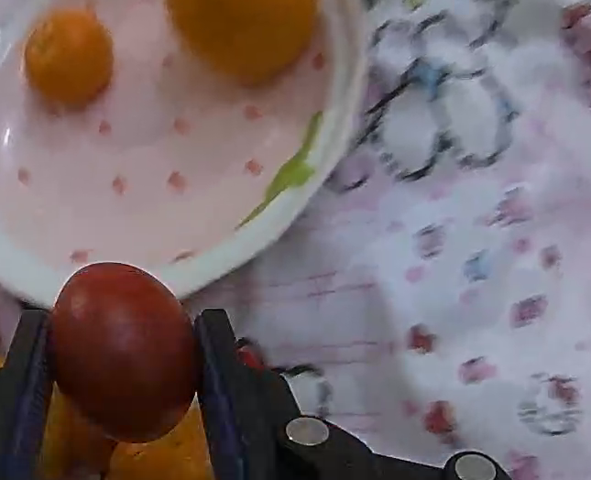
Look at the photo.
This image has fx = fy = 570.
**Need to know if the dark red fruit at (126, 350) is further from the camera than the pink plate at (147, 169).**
No

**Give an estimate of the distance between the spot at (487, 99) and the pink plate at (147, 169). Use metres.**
0.141 m

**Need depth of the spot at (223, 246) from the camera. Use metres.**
0.191 m

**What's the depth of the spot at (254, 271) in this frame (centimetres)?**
20.1 cm

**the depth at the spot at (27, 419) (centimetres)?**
7.9 cm

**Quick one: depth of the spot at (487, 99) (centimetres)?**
18.9 cm

